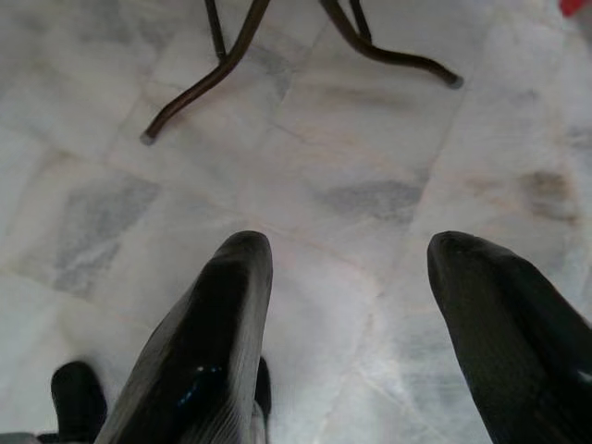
Range to the spot at (323, 196)?
(a) 263 centimeters (b) 72 centimeters (c) 170 centimeters (d) 110 centimeters
Answer:
b
What is the depth value of the spot at (42, 286)?
(a) 69 centimeters (b) 45 centimeters
Answer:
a
how far away is the spot at (153, 42) from the camera in this shot
(a) 46 centimeters (b) 25 centimeters (c) 156 centimeters (d) 85 centimeters
Answer:
d
Please report the distance between the lens and the spot at (346, 73).
(a) 80 centimeters (b) 41 centimeters
Answer:
a
Distance of the spot at (369, 293) from the lens?
(a) 42 centimeters (b) 67 centimeters
Answer:
b
Compare the depth of the spot at (107, 156) and the spot at (355, 368); which is closer to the camera?
(a) the spot at (355, 368) (b) the spot at (107, 156)
Answer:
a
Distance from the spot at (346, 73) to the spot at (323, 196)?
(a) 45 centimeters (b) 29 centimeters
Answer:
b
Calculate the distance from the spot at (42, 286) to the spot at (107, 156).
(a) 16 centimeters (b) 28 centimeters
Answer:
b
